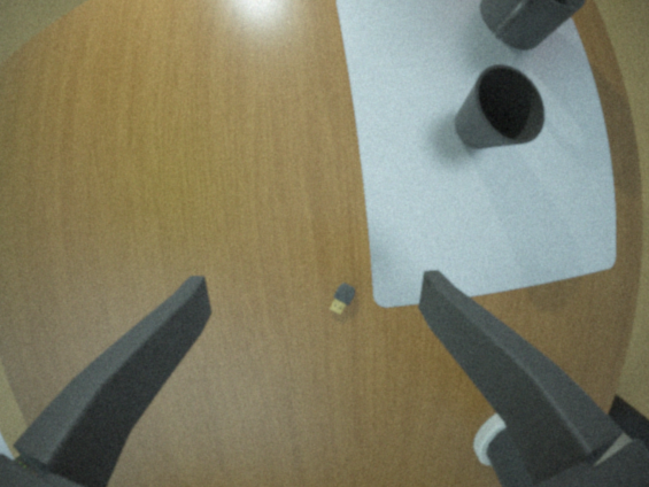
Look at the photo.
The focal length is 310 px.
Question: I'd like the distance from the camera to the plug near <342, 298>. Report lengths in cm. Just the number.
Answer: 28.9

Question: I'd like the distance from the camera to the cup near <501, 108>. Report lengths in cm. Just the number.
Answer: 24.2

Question: Tell me the distance between the cup near <501, 108> and the mug near <540, 5>. Report lengths in cm. Just the number.
Answer: 11.7

